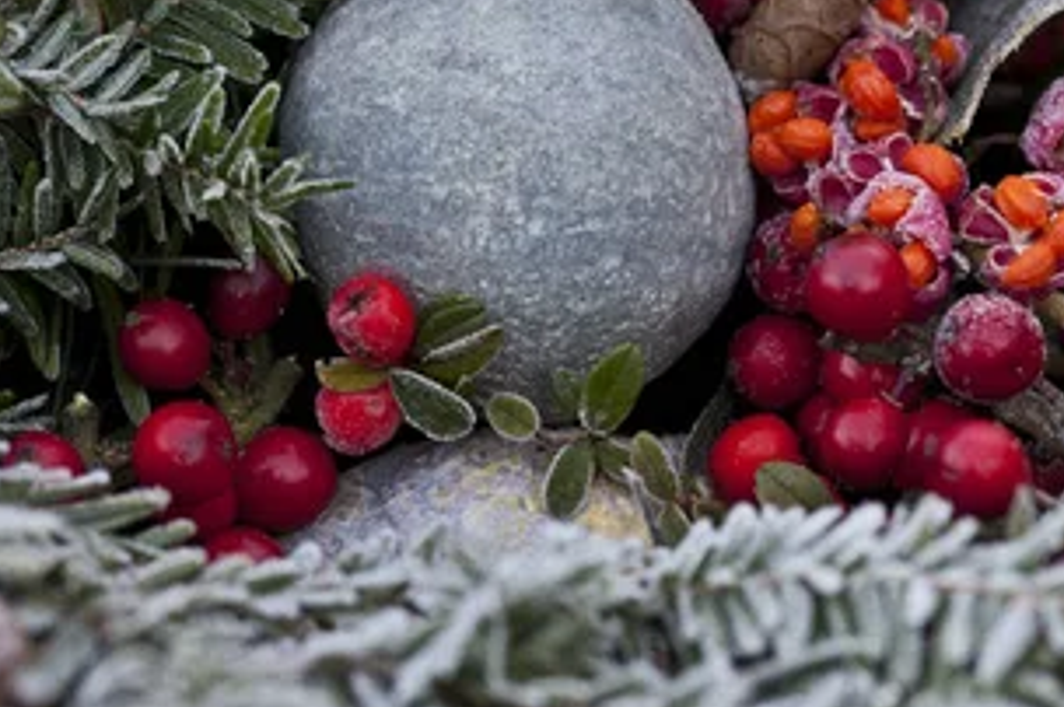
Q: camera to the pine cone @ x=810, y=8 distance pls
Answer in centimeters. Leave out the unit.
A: 32.5
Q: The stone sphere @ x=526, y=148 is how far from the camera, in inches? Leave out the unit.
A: 11.9
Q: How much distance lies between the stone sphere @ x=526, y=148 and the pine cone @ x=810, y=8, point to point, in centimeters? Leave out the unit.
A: 3.8
